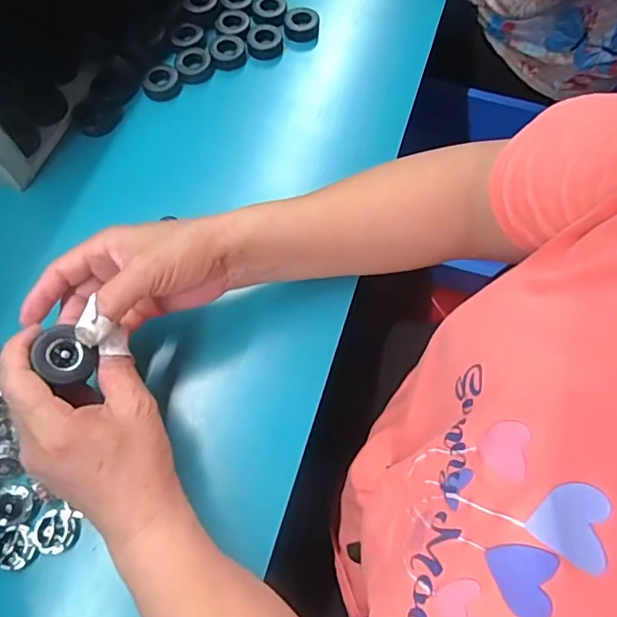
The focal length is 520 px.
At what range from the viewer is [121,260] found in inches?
13.03

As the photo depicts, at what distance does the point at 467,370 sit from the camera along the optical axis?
0.951ft

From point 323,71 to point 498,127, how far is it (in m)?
0.364

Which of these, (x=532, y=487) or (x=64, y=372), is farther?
(x=64, y=372)

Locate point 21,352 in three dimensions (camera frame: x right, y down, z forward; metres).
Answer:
(-0.167, 0.025, 0.294)

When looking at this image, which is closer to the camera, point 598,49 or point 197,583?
point 197,583

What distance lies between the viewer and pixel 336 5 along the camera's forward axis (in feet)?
1.855

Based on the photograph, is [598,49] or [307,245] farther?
[598,49]

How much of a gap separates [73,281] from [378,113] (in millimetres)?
401

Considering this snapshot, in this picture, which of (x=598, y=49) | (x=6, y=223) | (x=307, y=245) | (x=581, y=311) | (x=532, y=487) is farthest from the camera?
(x=598, y=49)

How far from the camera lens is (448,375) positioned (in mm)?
311

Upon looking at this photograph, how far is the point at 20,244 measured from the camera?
50.4 centimetres

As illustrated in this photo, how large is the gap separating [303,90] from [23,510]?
473 mm

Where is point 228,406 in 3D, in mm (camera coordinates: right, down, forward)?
(-65, 77, 417)

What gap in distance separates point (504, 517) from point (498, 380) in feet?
0.214

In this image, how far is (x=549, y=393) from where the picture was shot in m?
0.236

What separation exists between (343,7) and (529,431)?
20.48 inches

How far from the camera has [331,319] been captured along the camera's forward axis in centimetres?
41.1

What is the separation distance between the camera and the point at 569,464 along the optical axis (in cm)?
21.4

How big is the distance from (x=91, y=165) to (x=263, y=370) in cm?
28.8

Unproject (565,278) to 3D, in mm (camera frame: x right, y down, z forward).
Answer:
(131, -16, 272)

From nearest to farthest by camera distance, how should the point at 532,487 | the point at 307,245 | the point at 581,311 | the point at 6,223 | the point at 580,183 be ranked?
the point at 532,487, the point at 581,311, the point at 580,183, the point at 307,245, the point at 6,223

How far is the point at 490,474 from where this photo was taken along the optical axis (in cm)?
24.8
